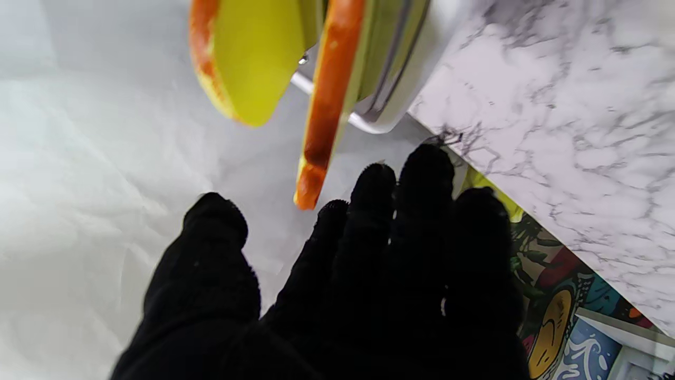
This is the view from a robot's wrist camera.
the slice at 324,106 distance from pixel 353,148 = 711 mm
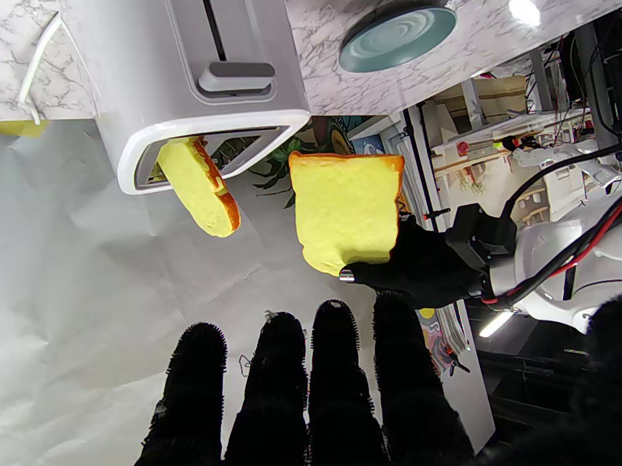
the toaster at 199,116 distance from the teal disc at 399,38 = 453 mm
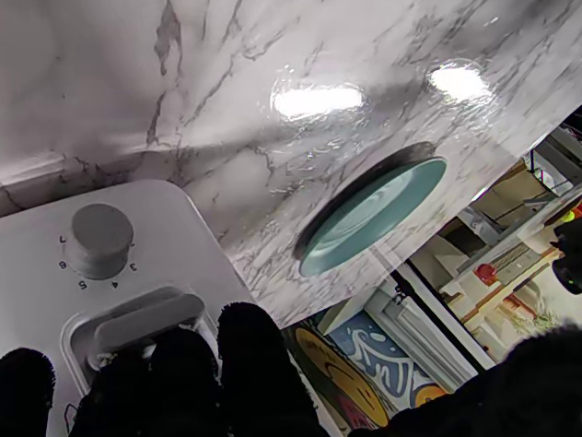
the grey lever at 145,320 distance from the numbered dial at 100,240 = 34 mm
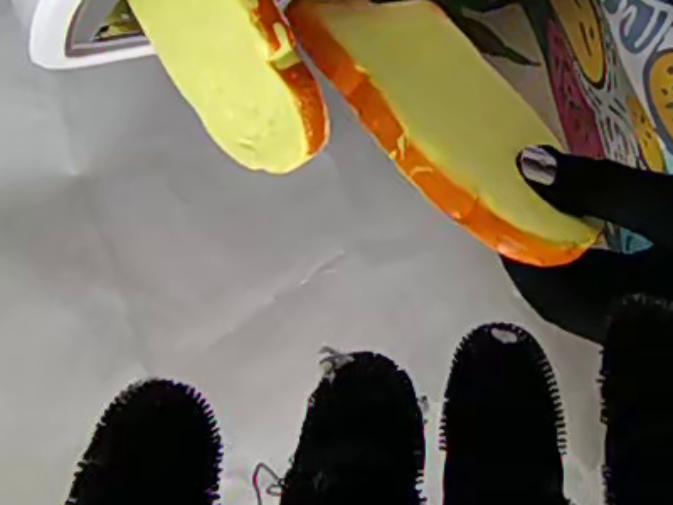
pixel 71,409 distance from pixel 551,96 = 701 mm
